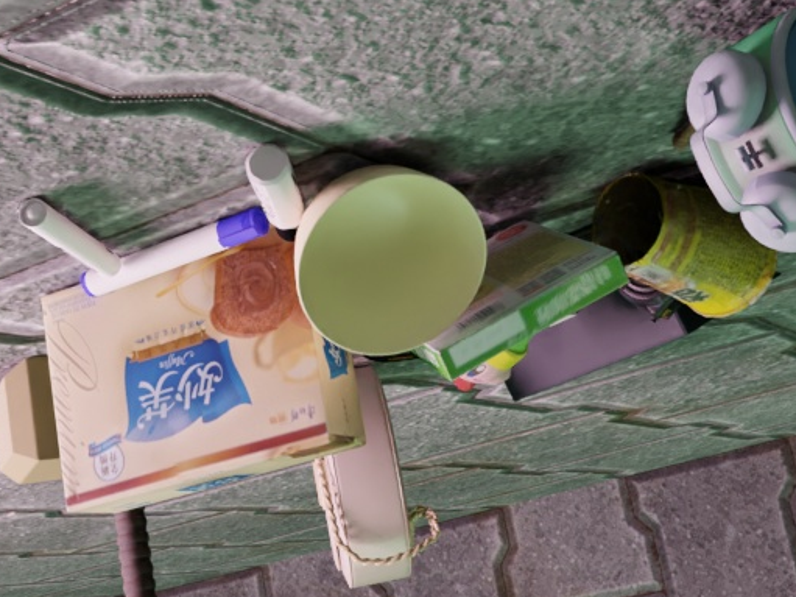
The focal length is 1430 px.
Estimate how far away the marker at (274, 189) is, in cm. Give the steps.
Opposite edges: (258, 146), (293, 232)
True span across the view ~ 5.6 cm
Span in pixels = sqrt((293 - 258)**2 + (232 - 146)**2) = 93 px
Depth = focal length * true span / span in pixels = 1430 * 5.6 / 93 = 86.1 cm
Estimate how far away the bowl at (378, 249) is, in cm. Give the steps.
Opposite edges: (293, 256), (486, 256)
True span across the view ~ 11.9 cm
Span in pixels = 486 - 293 = 193 px
Depth = focal length * true span / span in pixels = 1430 * 11.9 / 193 = 88.2 cm
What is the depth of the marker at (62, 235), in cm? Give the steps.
Opposite edges: (21, 203), (115, 272)
True span across the view ~ 7.1 cm
Span in pixels = sqrt((115 - 21)**2 + (272 - 203)**2) = 117 px
Depth = focal length * true span / span in pixels = 1430 * 7.1 / 117 = 86.8 cm
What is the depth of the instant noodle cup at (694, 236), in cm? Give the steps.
Opposite edges: (598, 198), (769, 284)
True span across the view ~ 13.5 cm
Span in pixels = sqrt((769 - 598)**2 + (284 - 198)**2) = 191 px
Depth = focal length * true span / span in pixels = 1430 * 13.5 / 191 = 101.1 cm
